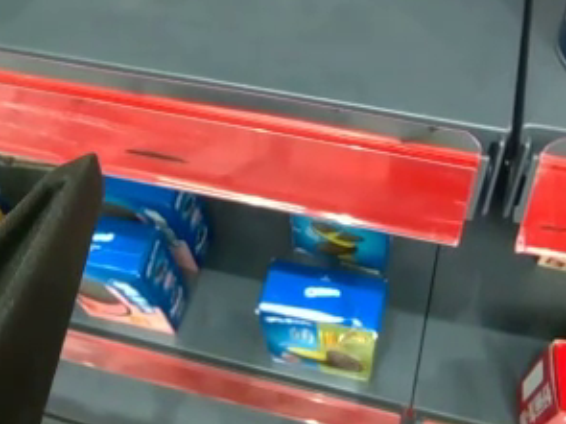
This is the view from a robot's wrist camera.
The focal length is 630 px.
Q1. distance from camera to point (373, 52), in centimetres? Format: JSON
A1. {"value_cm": 25.1}

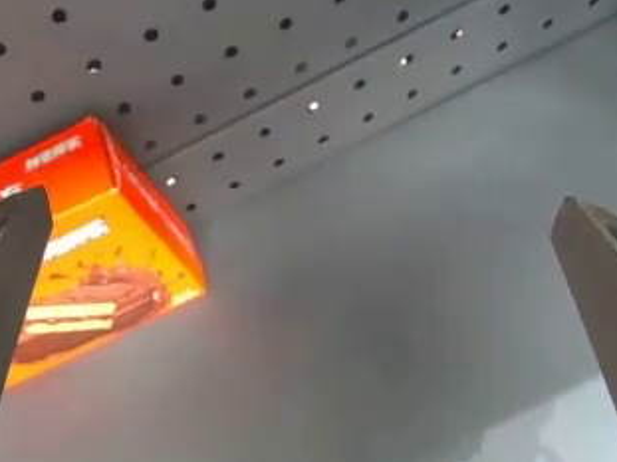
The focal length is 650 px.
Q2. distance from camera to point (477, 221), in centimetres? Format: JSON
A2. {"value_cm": 31.1}

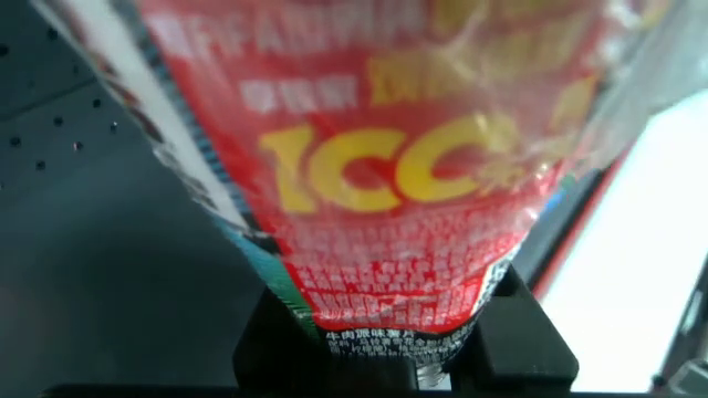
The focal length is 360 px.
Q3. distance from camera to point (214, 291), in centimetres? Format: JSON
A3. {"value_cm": 23.1}

